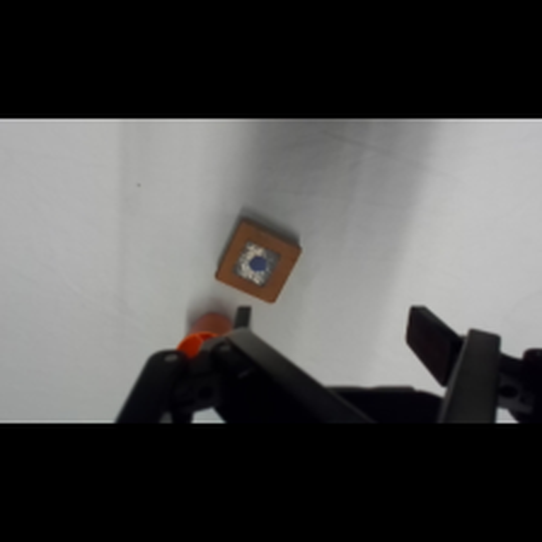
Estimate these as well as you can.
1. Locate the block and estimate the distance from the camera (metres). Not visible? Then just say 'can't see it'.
(257, 257), 0.396 meters
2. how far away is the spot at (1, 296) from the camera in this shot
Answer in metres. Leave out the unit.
0.428
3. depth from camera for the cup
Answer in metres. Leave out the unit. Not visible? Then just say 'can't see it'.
0.404
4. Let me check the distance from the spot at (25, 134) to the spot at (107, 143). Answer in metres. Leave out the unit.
0.100
